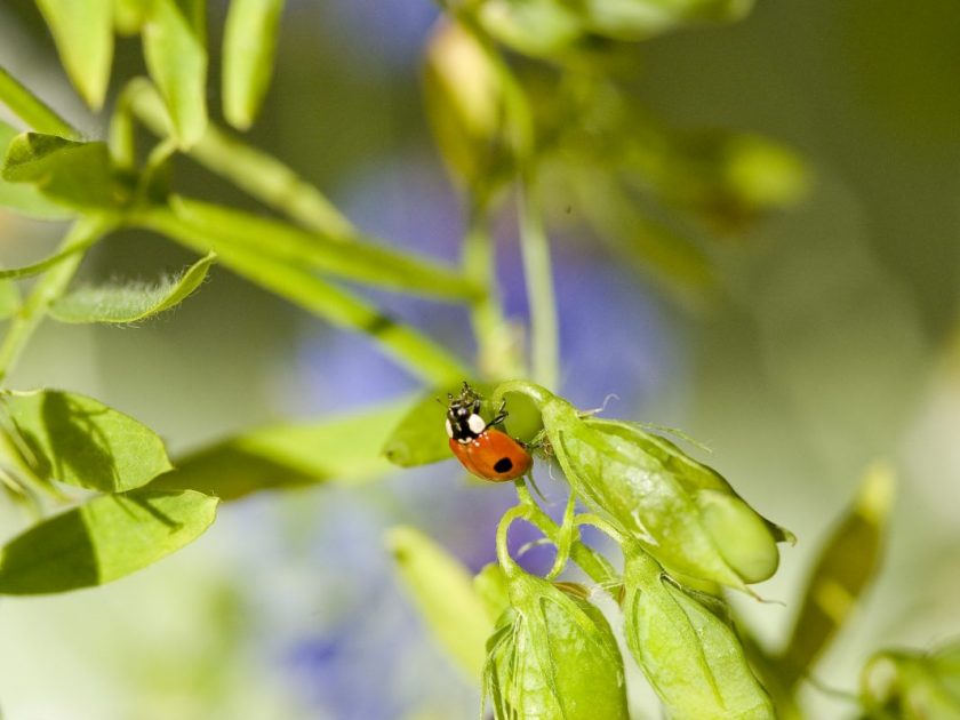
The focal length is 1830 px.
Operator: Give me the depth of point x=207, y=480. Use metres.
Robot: Approx. 0.100 m.
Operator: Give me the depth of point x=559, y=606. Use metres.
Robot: Approx. 0.079 m.
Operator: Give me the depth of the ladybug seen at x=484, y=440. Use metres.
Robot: Approx. 0.084 m.
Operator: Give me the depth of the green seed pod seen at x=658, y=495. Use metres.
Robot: Approx. 0.077 m.
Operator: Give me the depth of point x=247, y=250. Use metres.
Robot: Approx. 0.102 m.
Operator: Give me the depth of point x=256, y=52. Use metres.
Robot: Approx. 0.099 m.
